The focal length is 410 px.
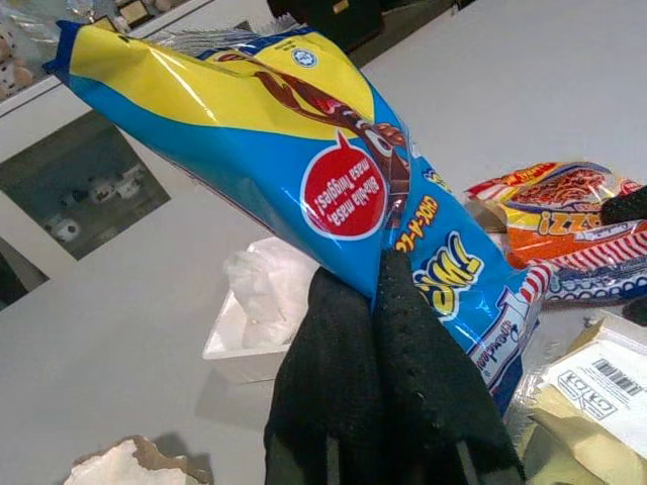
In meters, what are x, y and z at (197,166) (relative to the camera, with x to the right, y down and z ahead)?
(-0.025, -0.015, 0.079)

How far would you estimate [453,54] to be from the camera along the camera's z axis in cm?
54.2

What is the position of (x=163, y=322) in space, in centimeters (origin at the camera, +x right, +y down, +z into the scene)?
(-14.3, 7.1, 35.8)

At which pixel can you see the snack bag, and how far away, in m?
(292, 140), 0.085 m

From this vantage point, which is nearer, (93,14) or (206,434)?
(206,434)

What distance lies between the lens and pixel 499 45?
502mm

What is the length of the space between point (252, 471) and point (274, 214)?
0.196 m

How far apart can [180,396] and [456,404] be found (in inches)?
10.59

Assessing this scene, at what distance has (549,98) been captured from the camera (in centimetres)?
37.5

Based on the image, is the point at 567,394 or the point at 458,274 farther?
the point at 567,394

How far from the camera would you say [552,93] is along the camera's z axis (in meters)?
0.378

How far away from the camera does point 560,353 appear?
20.2cm

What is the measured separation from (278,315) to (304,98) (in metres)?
0.180

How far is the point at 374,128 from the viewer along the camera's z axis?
114 millimetres

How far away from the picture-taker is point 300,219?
0.080 metres

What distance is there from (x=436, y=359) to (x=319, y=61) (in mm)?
95

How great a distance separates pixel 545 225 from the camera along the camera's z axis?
0.237 m

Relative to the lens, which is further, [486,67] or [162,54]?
[486,67]
